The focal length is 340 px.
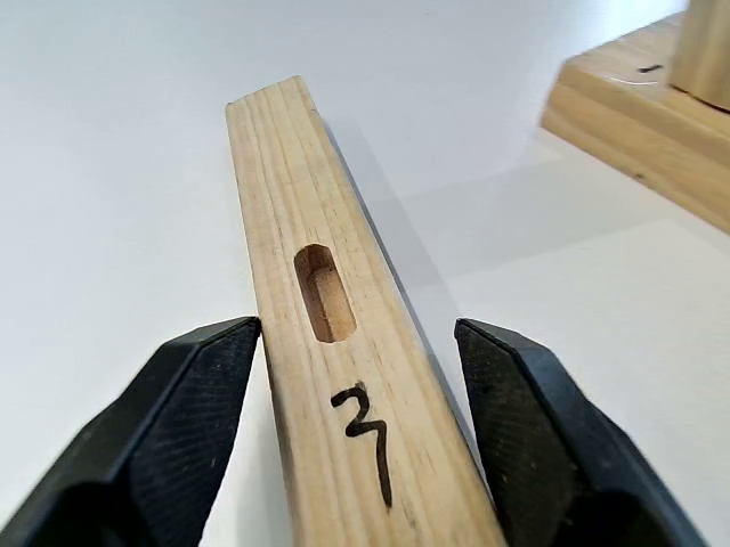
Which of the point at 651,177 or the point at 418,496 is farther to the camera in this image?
the point at 651,177

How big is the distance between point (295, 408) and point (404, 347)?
3.0 cm

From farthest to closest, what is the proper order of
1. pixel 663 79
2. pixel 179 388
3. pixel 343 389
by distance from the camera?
1. pixel 663 79
2. pixel 343 389
3. pixel 179 388

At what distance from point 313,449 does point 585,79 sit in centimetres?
15.1

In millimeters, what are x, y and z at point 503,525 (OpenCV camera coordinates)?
(27, 44, 66)

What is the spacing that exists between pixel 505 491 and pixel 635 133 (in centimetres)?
12.4

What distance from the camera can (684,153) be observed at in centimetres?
11.1

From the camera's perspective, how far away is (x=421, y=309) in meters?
0.109

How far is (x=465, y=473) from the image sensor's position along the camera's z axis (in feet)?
0.232

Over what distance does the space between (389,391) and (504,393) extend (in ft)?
0.082

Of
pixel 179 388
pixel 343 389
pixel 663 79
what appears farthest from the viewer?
pixel 663 79

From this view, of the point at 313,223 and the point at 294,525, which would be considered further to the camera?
the point at 313,223

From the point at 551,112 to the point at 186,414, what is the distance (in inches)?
6.18

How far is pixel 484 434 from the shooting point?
80mm

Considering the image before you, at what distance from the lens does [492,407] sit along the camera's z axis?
75 mm

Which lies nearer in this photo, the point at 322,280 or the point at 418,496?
the point at 418,496

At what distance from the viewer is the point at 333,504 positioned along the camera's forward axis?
0.230ft

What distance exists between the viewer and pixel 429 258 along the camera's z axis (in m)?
0.116

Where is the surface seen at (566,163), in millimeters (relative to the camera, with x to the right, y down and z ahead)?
(74, -50, 128)

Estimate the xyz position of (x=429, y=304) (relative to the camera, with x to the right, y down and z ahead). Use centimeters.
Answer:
(2.0, 0.2, 10.9)

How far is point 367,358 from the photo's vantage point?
0.279ft

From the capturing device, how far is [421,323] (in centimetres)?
10.8
